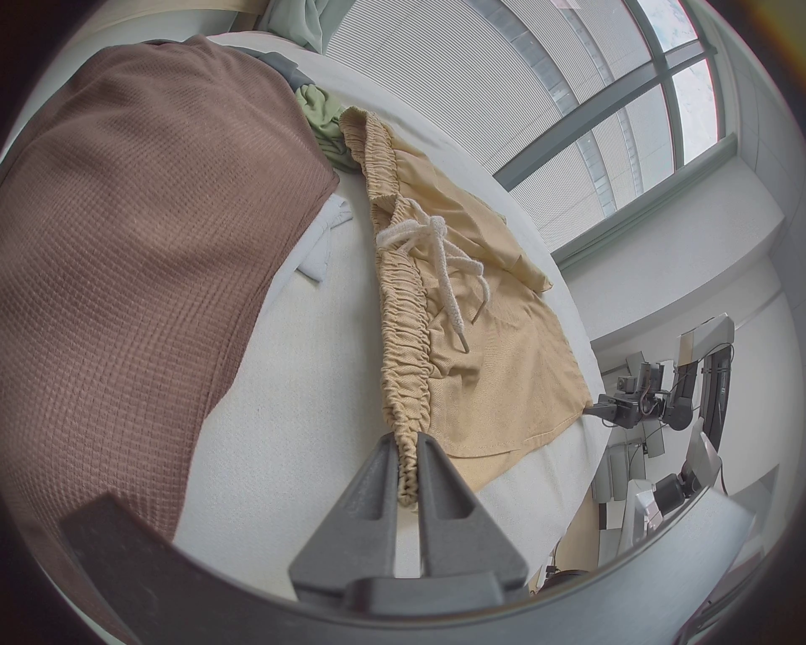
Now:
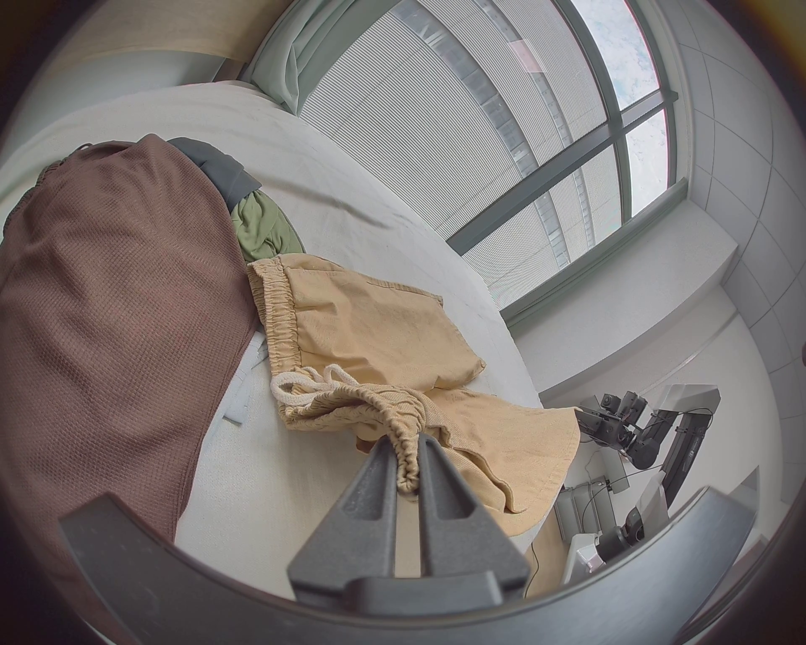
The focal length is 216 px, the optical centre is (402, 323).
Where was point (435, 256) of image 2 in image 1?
[482, 188]
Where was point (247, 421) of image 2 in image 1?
[327, 280]
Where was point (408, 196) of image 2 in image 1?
[446, 133]
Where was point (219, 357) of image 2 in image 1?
[297, 194]
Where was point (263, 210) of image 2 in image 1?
[326, 96]
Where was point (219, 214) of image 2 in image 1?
[283, 91]
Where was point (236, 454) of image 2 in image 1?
[311, 318]
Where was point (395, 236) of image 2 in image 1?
[444, 160]
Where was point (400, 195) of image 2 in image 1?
[437, 132]
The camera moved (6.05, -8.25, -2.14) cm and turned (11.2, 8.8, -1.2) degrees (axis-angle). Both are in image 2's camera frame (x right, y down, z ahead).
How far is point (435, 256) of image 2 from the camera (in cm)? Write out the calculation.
In image 1: (482, 188)
Lens distortion: too large to triangulate
Depth by eye: about 86.8 cm
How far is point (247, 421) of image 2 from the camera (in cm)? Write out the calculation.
In image 1: (327, 280)
Lens distortion: too large to triangulate
Depth by eye: about 14.3 cm
